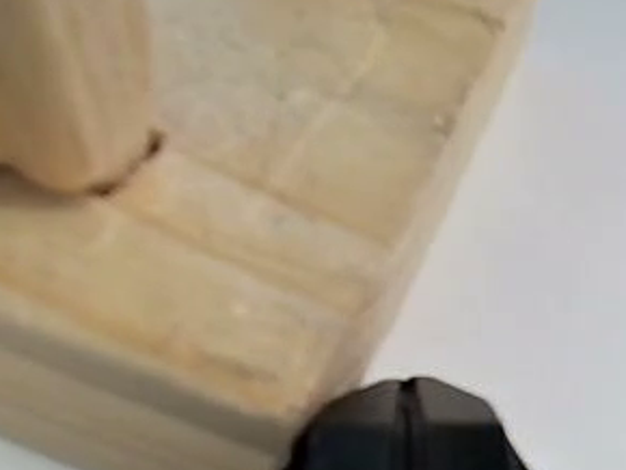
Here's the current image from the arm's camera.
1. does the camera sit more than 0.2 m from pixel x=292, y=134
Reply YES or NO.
NO.
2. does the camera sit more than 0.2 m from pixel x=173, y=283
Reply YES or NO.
NO.
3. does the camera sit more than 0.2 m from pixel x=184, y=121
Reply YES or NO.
NO.
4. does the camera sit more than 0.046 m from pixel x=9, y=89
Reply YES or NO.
YES.
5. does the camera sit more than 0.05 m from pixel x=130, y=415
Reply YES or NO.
YES.
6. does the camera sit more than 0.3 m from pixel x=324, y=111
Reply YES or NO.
NO.
